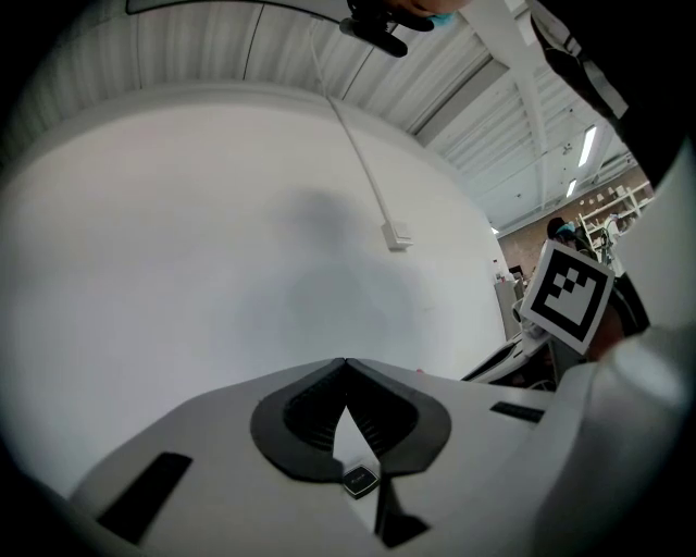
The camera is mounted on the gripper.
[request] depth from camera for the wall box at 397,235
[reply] Close to 46.4 cm.
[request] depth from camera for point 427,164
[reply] Close to 101.1 cm.
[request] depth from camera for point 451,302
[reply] Close to 57.8 cm.
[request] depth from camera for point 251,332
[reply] Close to 26.7 cm.
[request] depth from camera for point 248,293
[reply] Close to 28.5 cm.
